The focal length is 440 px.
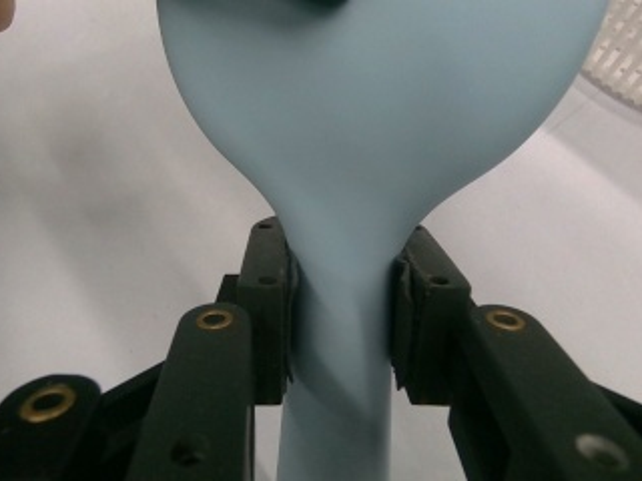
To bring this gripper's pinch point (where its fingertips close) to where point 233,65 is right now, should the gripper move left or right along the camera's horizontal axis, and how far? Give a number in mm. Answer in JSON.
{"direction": "left", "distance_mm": 19}

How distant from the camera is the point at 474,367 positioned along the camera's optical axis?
0.068 meters

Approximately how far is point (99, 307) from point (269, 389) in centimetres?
12.8

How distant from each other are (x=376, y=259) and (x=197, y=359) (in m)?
0.042

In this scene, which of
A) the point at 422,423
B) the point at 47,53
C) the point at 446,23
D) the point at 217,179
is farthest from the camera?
the point at 47,53

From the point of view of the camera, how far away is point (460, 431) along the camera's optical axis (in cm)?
7.5

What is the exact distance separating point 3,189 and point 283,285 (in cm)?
19.2

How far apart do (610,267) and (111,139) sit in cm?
24.0

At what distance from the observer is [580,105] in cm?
23.3

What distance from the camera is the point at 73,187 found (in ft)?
0.661

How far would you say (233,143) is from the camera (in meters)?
0.085

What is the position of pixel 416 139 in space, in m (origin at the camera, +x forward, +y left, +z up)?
(0.080, -0.017, 0.018)

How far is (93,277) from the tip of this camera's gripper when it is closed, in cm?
12.3

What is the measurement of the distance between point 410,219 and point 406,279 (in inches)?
0.51

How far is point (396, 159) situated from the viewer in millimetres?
82

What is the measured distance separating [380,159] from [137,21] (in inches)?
9.37

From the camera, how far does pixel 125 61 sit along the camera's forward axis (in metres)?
0.238

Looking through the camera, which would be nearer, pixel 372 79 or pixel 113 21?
pixel 372 79

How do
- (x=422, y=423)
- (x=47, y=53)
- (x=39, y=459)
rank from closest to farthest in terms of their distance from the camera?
(x=39, y=459) → (x=422, y=423) → (x=47, y=53)

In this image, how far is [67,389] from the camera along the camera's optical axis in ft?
0.193

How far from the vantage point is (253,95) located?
0.260ft

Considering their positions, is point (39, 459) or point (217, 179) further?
point (217, 179)

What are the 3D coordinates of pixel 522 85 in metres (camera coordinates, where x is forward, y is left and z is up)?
(0.076, -0.034, 0.027)

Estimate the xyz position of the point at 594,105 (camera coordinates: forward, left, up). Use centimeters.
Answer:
(23.3, -14.3, 7.1)

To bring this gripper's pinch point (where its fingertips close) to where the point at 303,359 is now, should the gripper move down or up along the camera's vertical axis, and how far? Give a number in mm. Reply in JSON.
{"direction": "down", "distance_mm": 19}

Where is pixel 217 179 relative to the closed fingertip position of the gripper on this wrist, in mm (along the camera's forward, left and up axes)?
(93, 53, 36)

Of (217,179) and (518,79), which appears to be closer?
(518,79)
